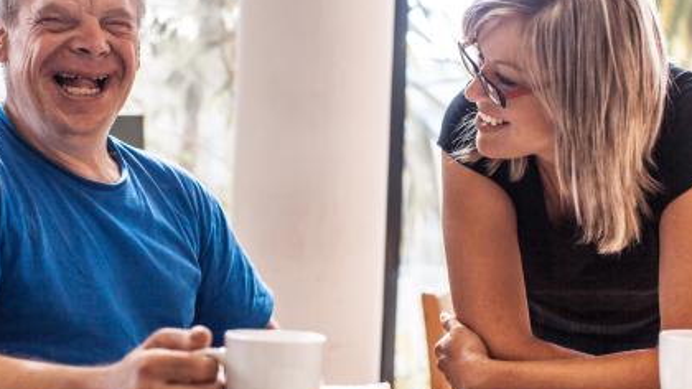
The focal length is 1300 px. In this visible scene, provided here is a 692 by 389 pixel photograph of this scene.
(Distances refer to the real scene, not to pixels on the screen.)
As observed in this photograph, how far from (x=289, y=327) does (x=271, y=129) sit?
1.51 ft

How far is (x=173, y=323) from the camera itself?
1.59m

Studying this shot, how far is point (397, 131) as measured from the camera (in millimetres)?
3422

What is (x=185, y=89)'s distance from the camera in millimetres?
3678

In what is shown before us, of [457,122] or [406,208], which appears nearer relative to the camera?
[457,122]

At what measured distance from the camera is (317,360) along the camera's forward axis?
42.8 inches

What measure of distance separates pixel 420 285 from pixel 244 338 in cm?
242

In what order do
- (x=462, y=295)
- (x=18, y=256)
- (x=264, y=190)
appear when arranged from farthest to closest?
(x=264, y=190)
(x=462, y=295)
(x=18, y=256)

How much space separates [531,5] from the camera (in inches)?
63.5

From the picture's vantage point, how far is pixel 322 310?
2994mm

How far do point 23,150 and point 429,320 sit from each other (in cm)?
62

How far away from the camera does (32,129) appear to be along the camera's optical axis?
5.20 ft

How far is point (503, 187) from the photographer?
1714 millimetres

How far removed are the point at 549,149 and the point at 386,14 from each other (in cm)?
143

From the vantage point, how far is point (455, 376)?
1526 mm

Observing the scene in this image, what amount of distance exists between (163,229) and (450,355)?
1.27ft

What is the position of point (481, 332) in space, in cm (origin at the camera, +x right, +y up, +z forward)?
(17, -17, 162)

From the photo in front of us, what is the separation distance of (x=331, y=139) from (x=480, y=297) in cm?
136

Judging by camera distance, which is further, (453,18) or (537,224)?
(453,18)

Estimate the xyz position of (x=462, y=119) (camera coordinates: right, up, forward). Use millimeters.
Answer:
(159, 103, 1789)

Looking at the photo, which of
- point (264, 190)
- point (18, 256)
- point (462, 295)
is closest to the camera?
point (18, 256)

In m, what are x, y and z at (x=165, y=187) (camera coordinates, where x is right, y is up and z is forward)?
(-0.24, 0.01, 1.69)

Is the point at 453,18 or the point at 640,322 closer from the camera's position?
the point at 640,322
